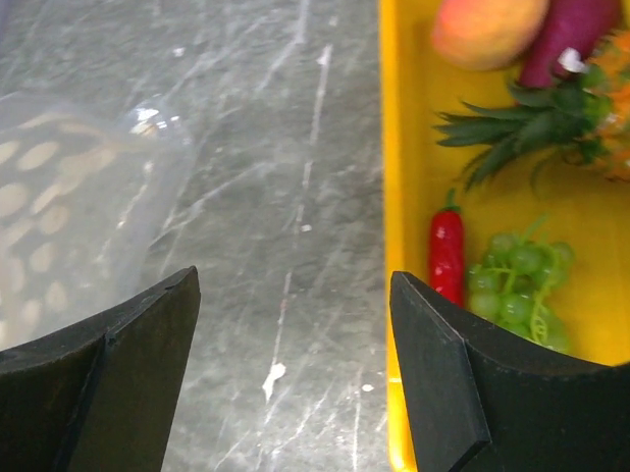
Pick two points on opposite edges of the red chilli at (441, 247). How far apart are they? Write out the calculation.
True size: about 2.3 cm
Edges: (429, 247), (463, 247)
Size in pixels = 463 - 429 = 34 px
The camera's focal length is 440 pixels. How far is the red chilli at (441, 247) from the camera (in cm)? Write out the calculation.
Distance from the camera = focal length * true size / size in pixels = 440 * 2.3 / 34 = 29.8 cm
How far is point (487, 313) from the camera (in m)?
0.292
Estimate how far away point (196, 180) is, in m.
0.448
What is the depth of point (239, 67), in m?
0.453
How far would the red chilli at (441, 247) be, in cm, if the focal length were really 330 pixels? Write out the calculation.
Distance from the camera = focal length * true size / size in pixels = 330 * 2.3 / 34 = 22.3 cm
